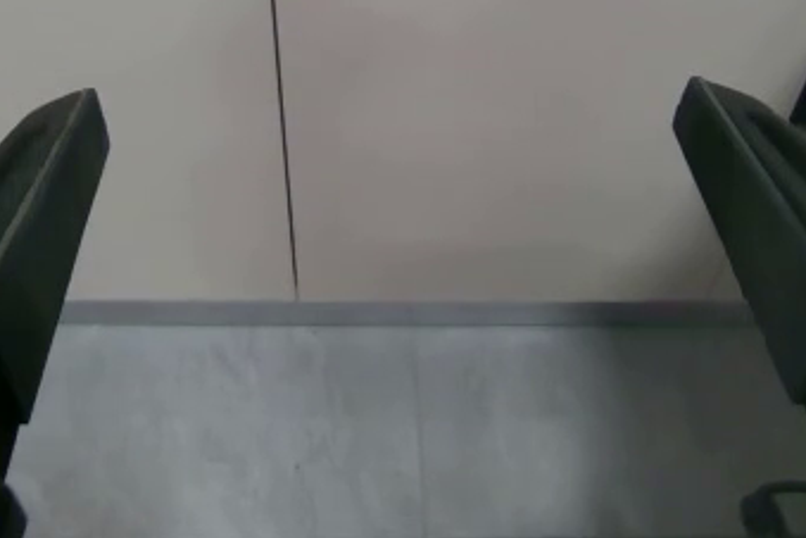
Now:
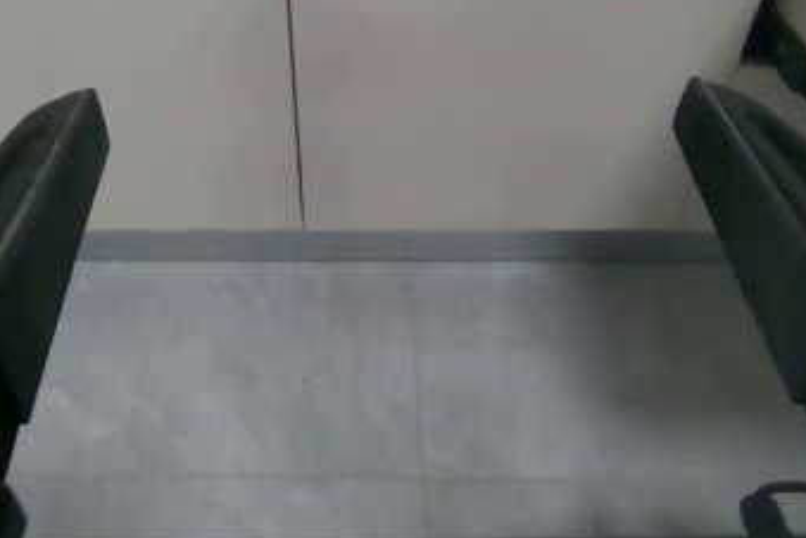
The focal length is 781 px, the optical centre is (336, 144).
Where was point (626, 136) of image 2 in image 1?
[655, 207]
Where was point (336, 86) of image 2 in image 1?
[332, 156]
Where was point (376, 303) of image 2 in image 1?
[377, 375]
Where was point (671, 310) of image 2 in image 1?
[699, 383]
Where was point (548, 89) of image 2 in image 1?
[569, 158]
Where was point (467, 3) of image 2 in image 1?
[481, 68]
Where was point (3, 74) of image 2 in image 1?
out of view
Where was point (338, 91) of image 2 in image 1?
[335, 161]
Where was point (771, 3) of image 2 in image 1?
out of view
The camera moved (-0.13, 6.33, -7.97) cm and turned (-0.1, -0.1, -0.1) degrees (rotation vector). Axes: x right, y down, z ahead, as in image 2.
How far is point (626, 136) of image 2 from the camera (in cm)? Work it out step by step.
Same point in image 1: (655, 207)
Lens distortion: small
Without the rotation = (655, 207) rotated by (0.1, 0.1, 0.1) degrees = (656, 206)
Disparity in y = 206 − 136 = 70 px
Pixels from centre = 206 − 144 = 62 px
Depth = (focal length × move down − pixels from centre × move ahead) ÷ disparity = (781 × 6.33 − 62 × (-7.97)) ÷ 70 = (4943.73 − (-494.14)) ÷ 70 = 5437.87 ÷ 70 = 77.7 cm
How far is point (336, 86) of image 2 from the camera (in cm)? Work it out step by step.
Same point in image 1: (332, 156)
Lens distortion: small
Without the rotation = (332, 156) rotated by (0.1, 0.1, 0.1) degrees = (333, 155)
Disparity in y = 155 − 86 = 69 px
Pixels from centre = 155 − 144 = 11 px
Depth = (focal length × move down − pixels from centre × move ahead) ÷ disparity = (781 × 6.33 − 11 × (-7.97)) ÷ 69 = (4943.73 − (-87.67)) ÷ 69 = 5031.4 ÷ 69 = 72.9 cm
